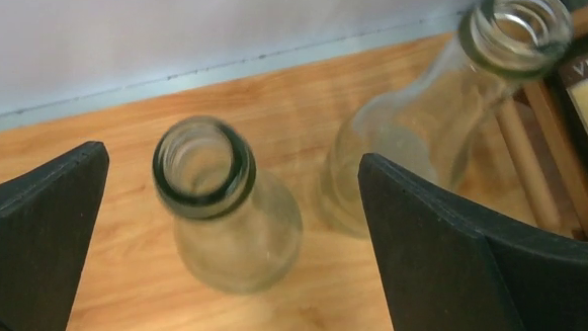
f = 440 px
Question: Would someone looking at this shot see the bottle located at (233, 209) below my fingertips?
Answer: yes

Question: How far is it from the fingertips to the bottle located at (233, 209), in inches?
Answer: 1.0 inches

